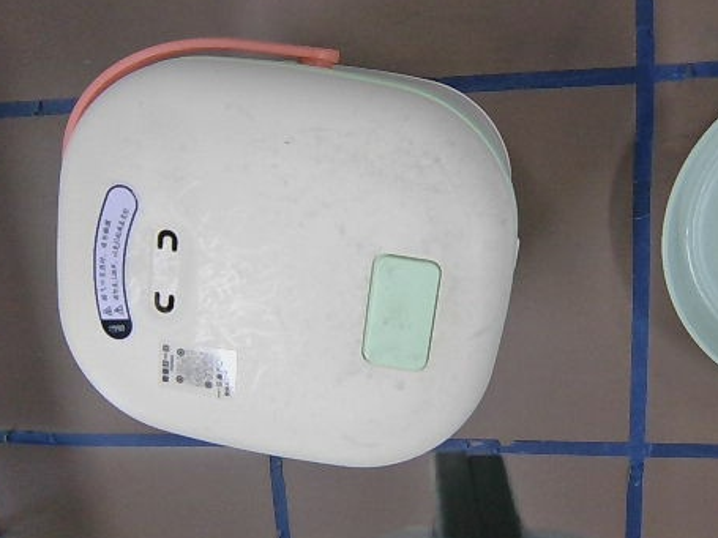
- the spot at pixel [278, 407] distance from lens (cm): 30.2
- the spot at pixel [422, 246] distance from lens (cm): 27.1
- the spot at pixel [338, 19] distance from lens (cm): 43.3
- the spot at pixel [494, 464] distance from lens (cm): 15.3
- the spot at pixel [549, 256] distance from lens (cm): 44.6
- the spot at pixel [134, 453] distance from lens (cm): 55.3
